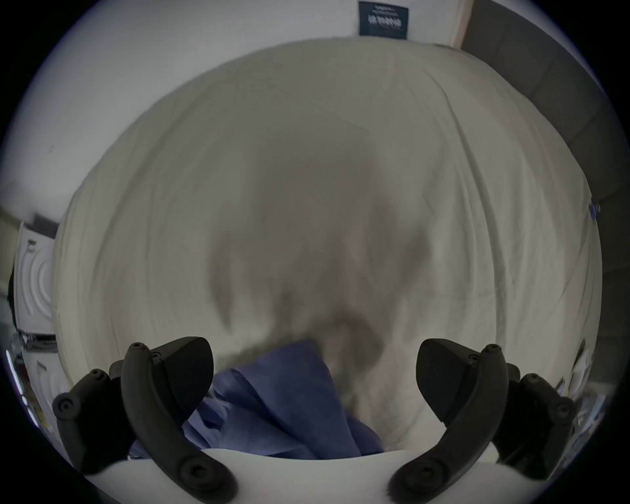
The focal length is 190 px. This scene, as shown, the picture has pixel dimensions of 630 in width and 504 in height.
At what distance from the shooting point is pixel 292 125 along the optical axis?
0.550ft

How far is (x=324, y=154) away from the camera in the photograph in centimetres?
15.5

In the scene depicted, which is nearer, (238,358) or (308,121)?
(238,358)

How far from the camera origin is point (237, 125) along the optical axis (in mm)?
180

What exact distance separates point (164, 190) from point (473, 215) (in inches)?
13.27

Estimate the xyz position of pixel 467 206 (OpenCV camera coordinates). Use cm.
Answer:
(14.0, -4.2, 13.1)

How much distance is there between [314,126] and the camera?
164 millimetres

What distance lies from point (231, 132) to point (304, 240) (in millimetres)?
166

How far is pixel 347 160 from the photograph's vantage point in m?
0.151

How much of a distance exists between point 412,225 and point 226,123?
0.802 ft

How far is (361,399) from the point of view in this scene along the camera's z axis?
0.114m

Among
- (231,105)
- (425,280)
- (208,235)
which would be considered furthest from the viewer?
(231,105)

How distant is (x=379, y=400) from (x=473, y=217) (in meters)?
0.179

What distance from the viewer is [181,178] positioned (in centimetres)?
17.2

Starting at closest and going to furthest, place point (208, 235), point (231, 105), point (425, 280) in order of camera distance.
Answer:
1. point (425, 280)
2. point (208, 235)
3. point (231, 105)

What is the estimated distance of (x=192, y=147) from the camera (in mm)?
182

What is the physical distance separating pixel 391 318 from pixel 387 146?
151mm

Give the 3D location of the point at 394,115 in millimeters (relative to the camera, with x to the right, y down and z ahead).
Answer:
(89, -153, 158)

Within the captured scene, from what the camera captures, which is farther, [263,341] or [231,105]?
[231,105]

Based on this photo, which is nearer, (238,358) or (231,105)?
(238,358)

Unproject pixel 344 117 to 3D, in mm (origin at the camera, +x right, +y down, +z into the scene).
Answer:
(31, -142, 163)

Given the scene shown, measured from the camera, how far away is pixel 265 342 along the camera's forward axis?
0.422 ft

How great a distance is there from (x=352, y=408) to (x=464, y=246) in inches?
6.45
